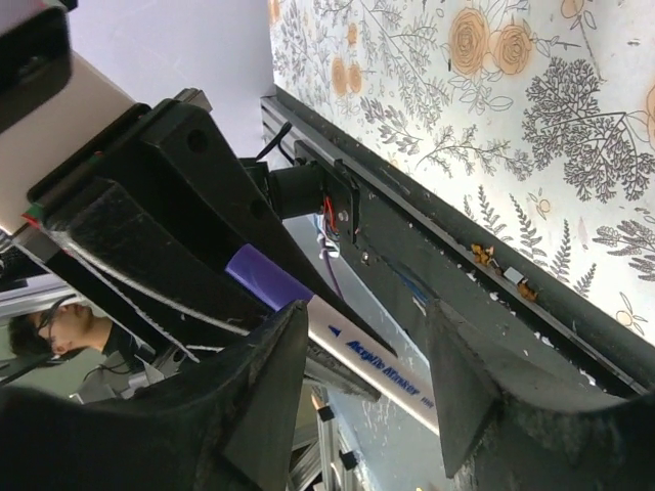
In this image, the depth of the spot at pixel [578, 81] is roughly 20.6 cm.
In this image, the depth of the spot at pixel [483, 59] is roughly 26.4 cm.
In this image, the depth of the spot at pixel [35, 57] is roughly 12.0 cm.
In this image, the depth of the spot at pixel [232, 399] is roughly 7.1 cm.
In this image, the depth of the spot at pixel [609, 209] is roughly 20.5 cm.
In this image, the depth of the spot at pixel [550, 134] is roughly 22.9 cm.
